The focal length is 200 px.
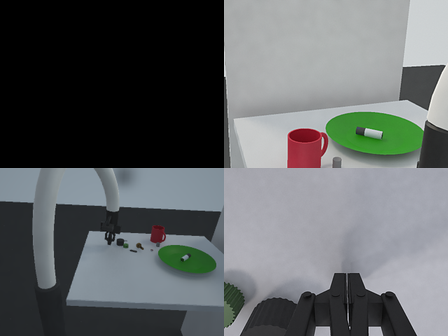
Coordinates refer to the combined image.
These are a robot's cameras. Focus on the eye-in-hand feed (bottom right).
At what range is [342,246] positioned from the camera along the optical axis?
134mm

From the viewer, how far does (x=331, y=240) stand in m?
0.13

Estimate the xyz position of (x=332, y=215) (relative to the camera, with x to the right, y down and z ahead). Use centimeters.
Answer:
(-0.2, -2.3, 12.5)

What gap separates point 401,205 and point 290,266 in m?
0.09

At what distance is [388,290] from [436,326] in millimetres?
59

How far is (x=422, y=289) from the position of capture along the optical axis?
0.15 m

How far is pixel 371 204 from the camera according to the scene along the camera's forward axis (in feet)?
0.41

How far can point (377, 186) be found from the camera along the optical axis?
0.12 metres

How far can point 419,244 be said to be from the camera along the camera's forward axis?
13.6cm

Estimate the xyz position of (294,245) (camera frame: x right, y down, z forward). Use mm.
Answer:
(-28, -4, 132)

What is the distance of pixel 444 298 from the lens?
0.15m

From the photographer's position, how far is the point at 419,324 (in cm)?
16.4

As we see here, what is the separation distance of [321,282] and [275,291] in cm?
3.5
